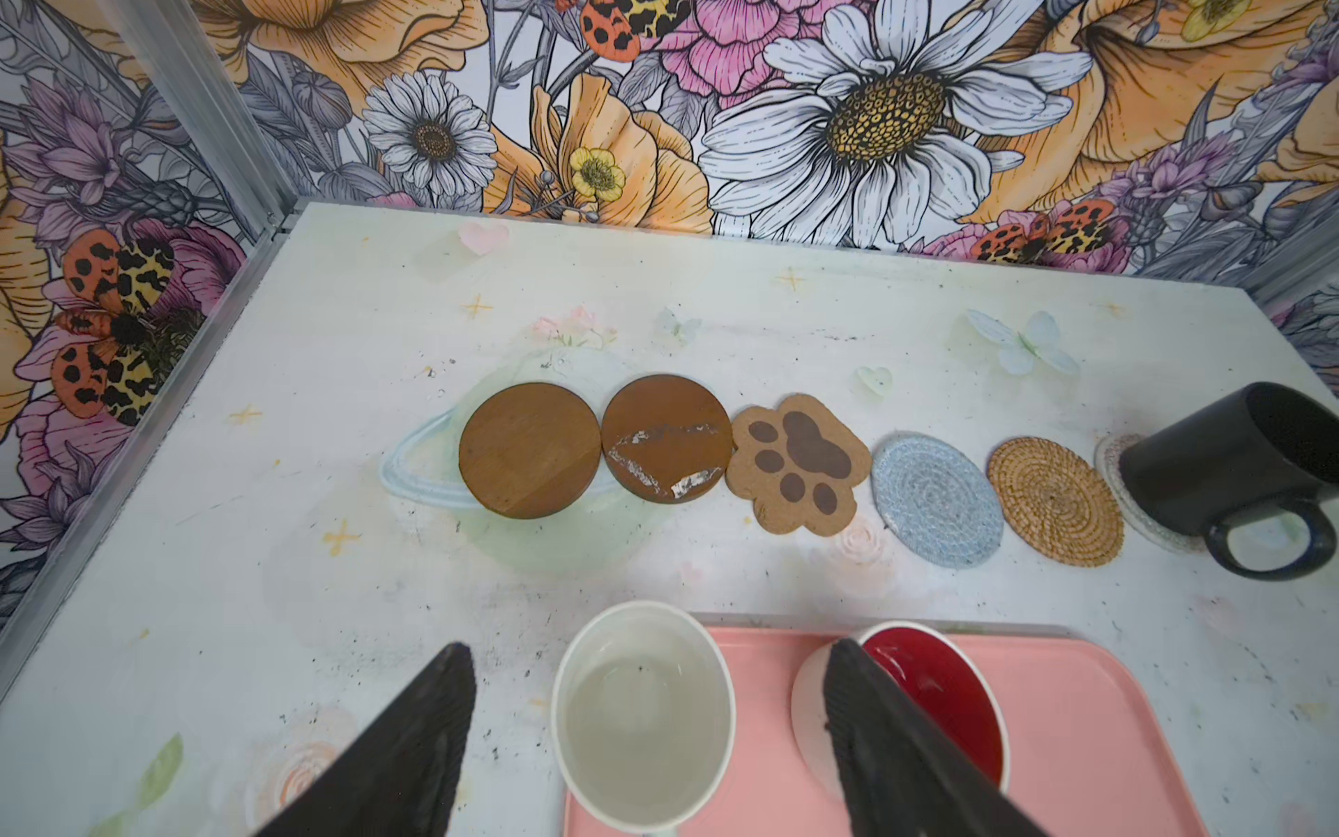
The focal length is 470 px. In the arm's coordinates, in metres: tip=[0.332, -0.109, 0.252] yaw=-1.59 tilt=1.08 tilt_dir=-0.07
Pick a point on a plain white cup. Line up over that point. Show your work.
Plain white cup: at (641, 718)
Going straight down, the gripper lands at: (611, 729)
Offset right in the picture: about 0.018 m
Offset up in the picture: about 0.006 m
Picture right, in the arm's axes = (cos(yaw), sin(yaw)) = (cos(-1.59), sin(-1.59)) = (-0.019, -1.000)
Picture up, in the arm's axes = (-sin(yaw), cos(yaw)) = (1.000, -0.019)
Move = offset right * picture right + offset up * picture up = 0.018 * (-0.019, -1.000) + 0.006 * (1.000, -0.019) = (0.006, -0.018) m
Goal = tip + move = (0.332, -0.109) + (0.006, -0.018) = (0.338, -0.127) m
Length of the move = sqrt(0.006^2 + (-0.018)^2) = 0.019 m
Lined up already (within 0.02 m)? 0.019 < 0.02, so yes
